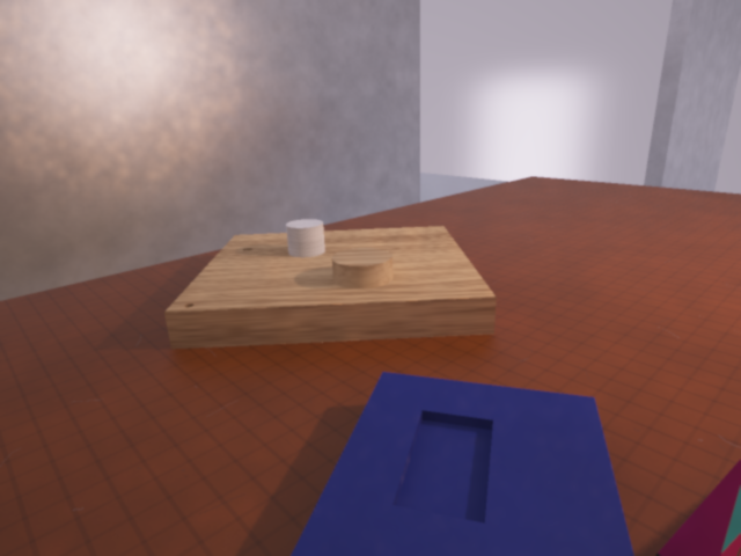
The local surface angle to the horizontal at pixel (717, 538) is 90 degrees.
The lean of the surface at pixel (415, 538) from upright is 90 degrees.
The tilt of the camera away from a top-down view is 70 degrees.
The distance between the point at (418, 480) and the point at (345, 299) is 15.5cm.
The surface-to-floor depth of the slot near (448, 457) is 0.5cm.
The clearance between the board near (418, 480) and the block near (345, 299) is 7.3cm.
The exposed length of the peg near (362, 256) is 1.7cm.
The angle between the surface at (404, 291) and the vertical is 90 degrees.
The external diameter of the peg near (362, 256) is 4.4cm.
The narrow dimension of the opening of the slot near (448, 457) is 3.1cm.
